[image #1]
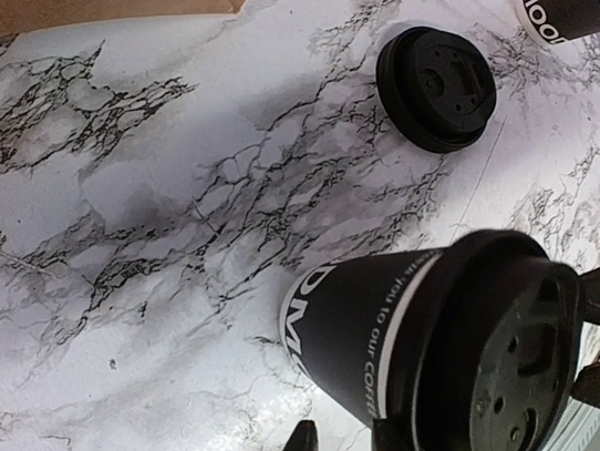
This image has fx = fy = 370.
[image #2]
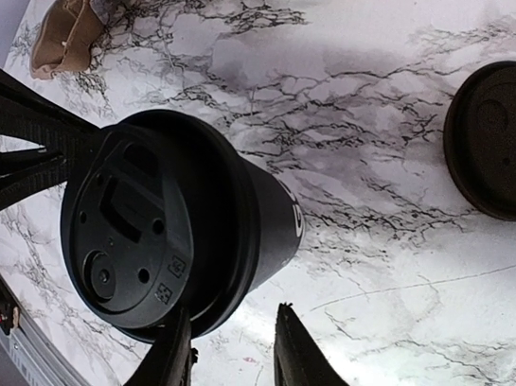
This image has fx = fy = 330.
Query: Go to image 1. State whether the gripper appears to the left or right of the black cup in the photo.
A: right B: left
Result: B
